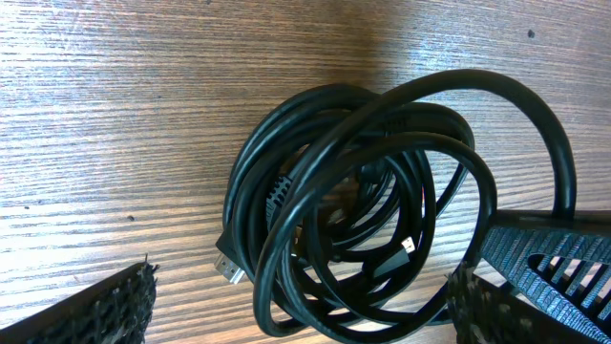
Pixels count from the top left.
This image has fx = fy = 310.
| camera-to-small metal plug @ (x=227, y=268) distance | 0.144 m. |
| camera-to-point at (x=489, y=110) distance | 0.186 m. |
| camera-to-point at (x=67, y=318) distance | 0.062 m. |
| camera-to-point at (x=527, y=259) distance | 0.108 m. |
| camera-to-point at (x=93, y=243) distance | 0.145 m. |
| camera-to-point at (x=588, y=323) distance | 0.099 m. |
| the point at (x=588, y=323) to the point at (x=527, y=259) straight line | 0.024 m. |
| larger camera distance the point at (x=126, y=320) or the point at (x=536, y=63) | The point at (x=536, y=63). |
